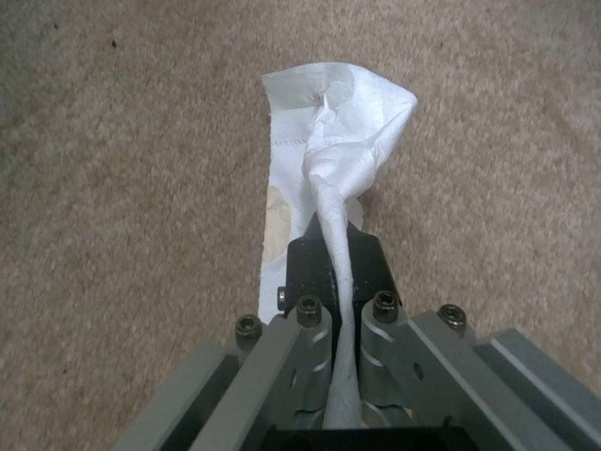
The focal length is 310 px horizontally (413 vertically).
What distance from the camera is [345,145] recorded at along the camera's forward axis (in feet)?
0.46

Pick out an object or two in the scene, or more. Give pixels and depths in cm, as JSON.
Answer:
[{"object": "crumpled white paper", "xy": [338, 157], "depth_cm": 13.7}]
